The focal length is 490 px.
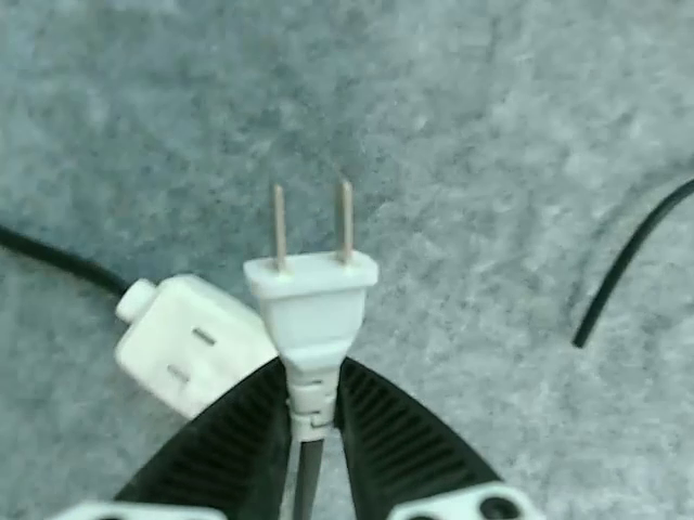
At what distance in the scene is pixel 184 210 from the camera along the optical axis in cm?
14.4

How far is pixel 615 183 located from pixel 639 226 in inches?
0.59

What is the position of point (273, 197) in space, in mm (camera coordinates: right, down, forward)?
(-25, -19, 145)

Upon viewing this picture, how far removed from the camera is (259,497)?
0.08 m

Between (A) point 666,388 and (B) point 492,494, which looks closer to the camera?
(B) point 492,494

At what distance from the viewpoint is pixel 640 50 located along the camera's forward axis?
148mm

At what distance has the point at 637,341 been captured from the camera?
153 millimetres

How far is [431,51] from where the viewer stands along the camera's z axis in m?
0.14

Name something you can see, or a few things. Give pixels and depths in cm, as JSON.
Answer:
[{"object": "white outlet socket", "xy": [190, 340], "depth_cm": 12.9}, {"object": "white two-prong plug", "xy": [311, 297], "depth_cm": 9.8}]

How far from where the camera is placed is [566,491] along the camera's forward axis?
155 millimetres

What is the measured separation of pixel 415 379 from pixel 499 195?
6.2cm

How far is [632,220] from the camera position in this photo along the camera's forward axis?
15.1 cm

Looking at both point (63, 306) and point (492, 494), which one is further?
point (63, 306)

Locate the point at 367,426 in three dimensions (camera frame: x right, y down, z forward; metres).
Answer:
(0.002, 0.033, 0.098)

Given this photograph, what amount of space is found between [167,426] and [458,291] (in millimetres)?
97

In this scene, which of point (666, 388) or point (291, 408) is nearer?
point (291, 408)

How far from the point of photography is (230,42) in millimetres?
141

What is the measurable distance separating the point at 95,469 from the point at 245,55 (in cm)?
13.1
